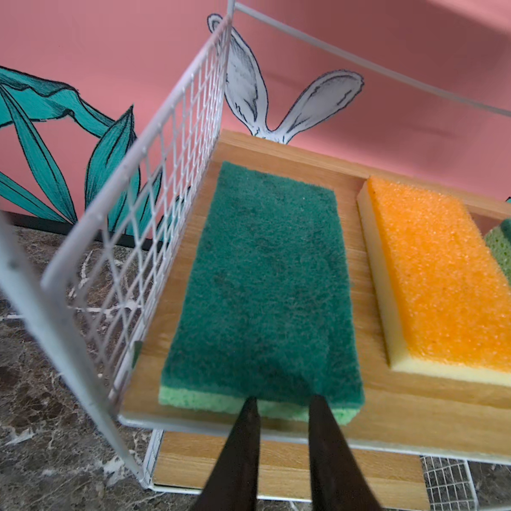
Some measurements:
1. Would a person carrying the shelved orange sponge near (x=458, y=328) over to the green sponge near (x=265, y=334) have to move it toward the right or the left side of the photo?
left
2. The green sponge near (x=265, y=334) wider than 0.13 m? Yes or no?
no
